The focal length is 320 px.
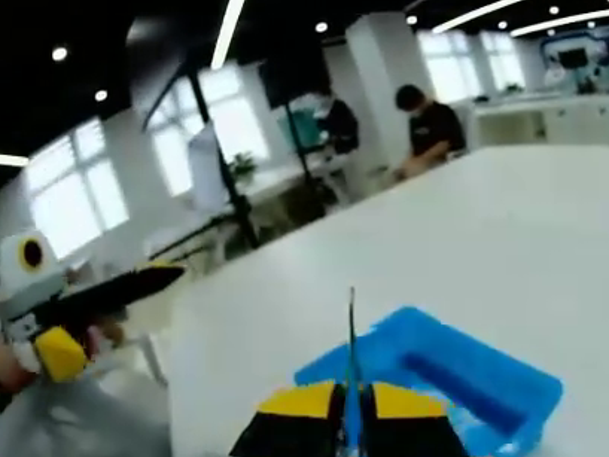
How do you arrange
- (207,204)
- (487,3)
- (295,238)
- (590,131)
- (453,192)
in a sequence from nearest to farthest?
(453,192) → (295,238) → (207,204) → (590,131) → (487,3)

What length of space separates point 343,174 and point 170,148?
2.435 metres

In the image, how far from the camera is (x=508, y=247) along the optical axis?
0.379 m

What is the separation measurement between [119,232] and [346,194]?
2.945 meters

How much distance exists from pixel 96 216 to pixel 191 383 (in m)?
3.979

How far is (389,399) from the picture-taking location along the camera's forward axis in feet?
0.280

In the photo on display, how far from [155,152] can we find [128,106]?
0.738 meters

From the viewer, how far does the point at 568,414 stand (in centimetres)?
13.7

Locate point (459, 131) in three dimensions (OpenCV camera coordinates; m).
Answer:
(1.113, -0.718, 2.023)

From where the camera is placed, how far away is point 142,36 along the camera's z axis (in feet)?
2.495

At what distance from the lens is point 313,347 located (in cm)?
35.3

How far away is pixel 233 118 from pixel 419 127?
2.572 meters

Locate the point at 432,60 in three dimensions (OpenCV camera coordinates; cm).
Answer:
(198.2, -275.1, 426.1)

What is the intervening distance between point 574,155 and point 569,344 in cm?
73.2

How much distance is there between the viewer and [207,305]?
57.7cm

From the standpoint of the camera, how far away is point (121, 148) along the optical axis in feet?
11.198

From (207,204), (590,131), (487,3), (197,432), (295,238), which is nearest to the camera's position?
(197,432)

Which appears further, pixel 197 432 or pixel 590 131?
pixel 590 131

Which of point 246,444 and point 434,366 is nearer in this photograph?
point 246,444

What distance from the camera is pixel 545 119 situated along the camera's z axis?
1947 millimetres

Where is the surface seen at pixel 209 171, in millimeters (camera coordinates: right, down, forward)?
(-284, -164, 892)

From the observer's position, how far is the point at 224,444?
244 mm

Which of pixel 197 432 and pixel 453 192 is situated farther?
pixel 453 192
